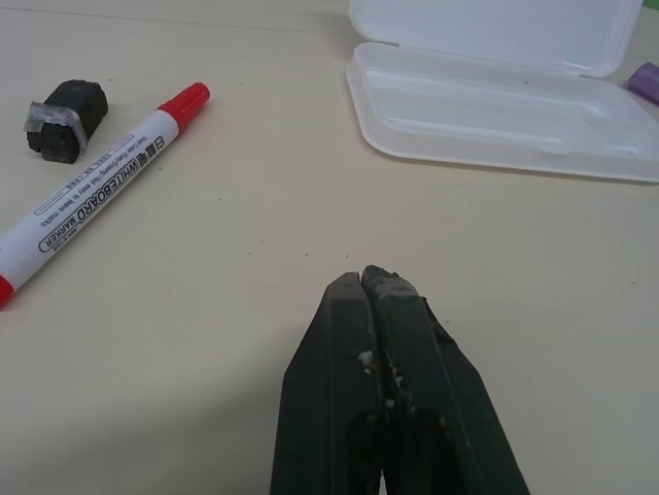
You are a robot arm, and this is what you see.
(1) Checking: how far is the red marker @ (99, 190) from my camera right now?
Solution: Roughly 14.4cm
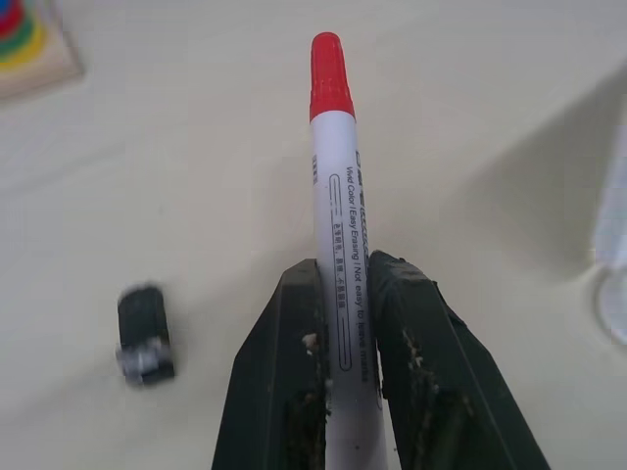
(2) Checking: how far is the point at (317, 309) from my camera right now?
Solution: Roughly 7.4cm
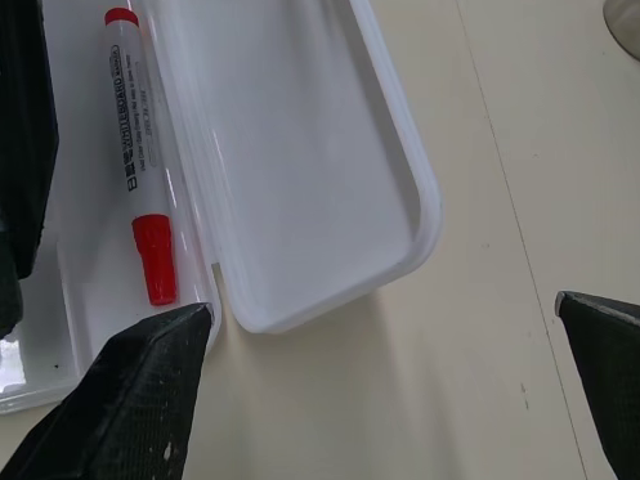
(3) Checking: how far is the red marker @ (138, 148) from my camera right now?
Solution: Roughly 19.6cm
